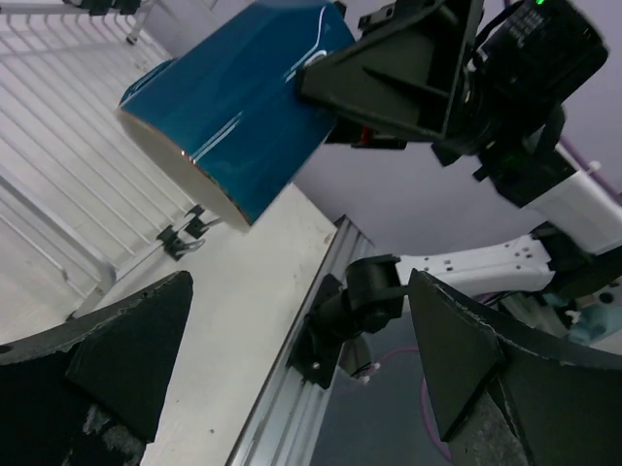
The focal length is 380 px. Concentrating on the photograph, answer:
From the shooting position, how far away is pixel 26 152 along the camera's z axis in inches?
15.84

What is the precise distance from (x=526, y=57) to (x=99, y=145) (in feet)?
1.550

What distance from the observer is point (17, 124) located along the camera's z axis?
0.412 metres

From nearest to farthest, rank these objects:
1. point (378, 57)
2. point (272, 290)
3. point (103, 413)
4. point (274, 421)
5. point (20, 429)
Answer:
point (20, 429) < point (103, 413) < point (378, 57) < point (274, 421) < point (272, 290)

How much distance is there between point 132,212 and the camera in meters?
0.456

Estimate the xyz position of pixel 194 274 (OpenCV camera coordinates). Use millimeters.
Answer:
(-153, 48, 474)

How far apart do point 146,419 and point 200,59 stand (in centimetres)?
13.4

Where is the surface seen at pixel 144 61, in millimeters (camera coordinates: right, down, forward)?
(-289, -292, 629)

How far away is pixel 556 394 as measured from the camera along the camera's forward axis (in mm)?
63

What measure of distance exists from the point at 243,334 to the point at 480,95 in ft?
1.213

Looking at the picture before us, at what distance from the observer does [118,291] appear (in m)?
0.393

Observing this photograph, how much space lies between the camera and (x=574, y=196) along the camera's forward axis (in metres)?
0.363

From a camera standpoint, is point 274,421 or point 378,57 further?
point 274,421

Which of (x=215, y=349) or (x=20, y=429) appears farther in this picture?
(x=215, y=349)

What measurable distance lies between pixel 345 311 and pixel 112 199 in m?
0.321

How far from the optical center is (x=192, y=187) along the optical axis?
0.591 ft

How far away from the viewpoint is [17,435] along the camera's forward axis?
0.065 meters

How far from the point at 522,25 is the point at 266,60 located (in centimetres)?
18.7

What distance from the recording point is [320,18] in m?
0.167

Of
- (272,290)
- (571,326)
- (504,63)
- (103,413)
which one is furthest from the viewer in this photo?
(571,326)

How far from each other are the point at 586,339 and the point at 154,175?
1.534 metres

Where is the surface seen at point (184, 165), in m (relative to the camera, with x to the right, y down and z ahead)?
(-0.055, -0.029, 0.157)
